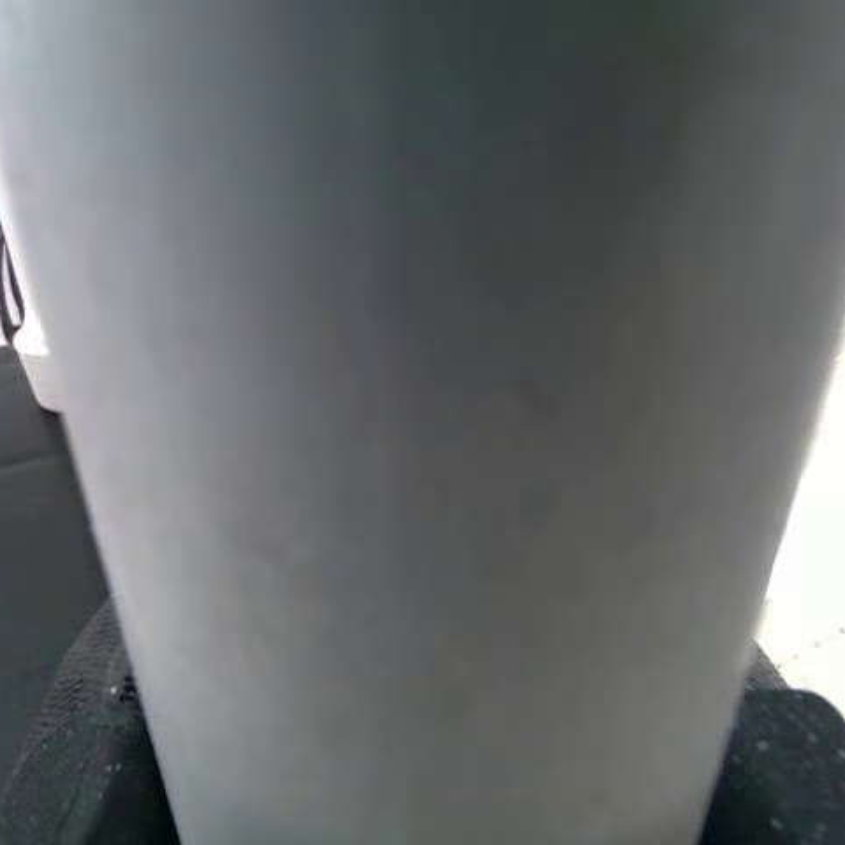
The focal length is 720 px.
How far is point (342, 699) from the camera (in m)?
0.056
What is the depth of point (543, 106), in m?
0.038
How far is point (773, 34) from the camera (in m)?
0.037
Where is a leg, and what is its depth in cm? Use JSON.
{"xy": [412, 405], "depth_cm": 4.5}
